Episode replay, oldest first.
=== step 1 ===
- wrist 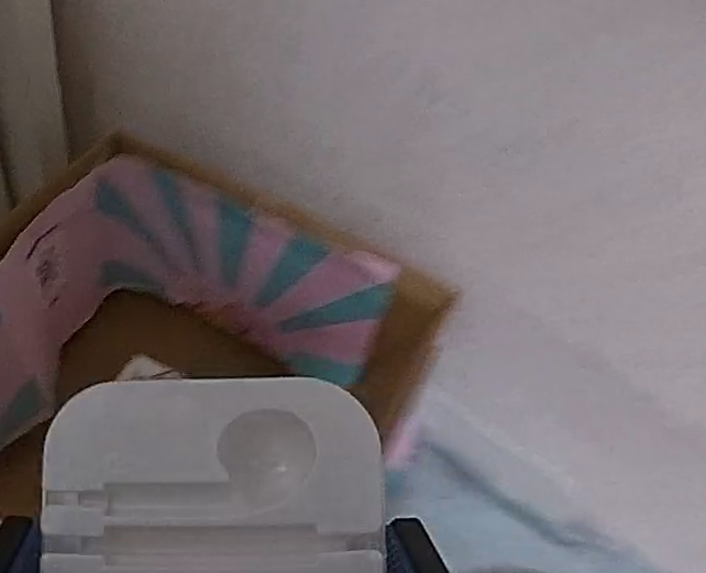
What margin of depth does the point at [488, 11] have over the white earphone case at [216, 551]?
0.120 m
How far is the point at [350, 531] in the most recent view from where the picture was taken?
0.096 m
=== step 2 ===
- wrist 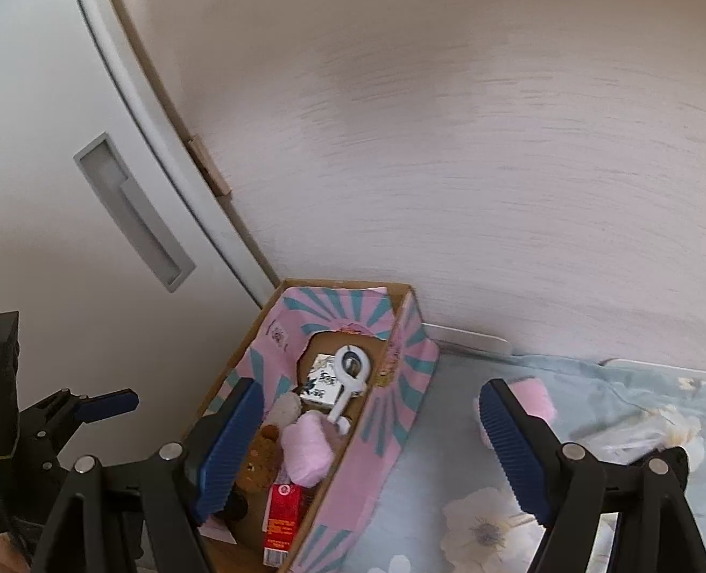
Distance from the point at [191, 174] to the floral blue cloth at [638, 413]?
0.566 m
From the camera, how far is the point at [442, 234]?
0.281 m
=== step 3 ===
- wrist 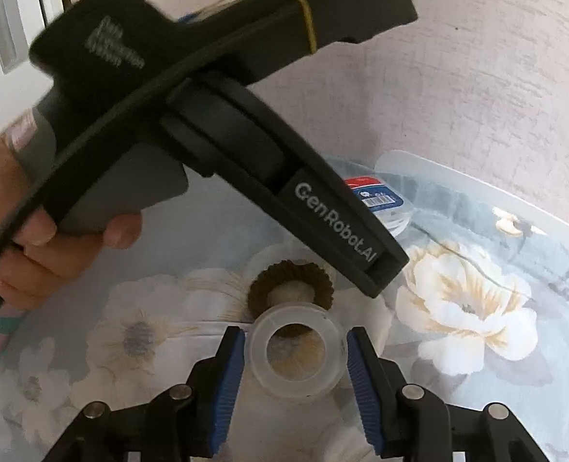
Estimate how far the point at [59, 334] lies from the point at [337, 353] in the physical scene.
0.204 m
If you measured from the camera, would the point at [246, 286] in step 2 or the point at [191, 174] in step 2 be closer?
the point at [191, 174] in step 2
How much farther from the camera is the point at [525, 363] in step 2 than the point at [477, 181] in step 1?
0.077 m
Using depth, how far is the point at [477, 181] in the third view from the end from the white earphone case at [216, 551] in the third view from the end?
0.196 m
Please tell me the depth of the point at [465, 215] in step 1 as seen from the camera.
0.269 m
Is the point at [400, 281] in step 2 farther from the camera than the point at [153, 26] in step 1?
yes
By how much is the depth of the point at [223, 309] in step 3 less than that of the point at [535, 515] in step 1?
0.172 m
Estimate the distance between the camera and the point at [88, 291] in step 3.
0.198 m
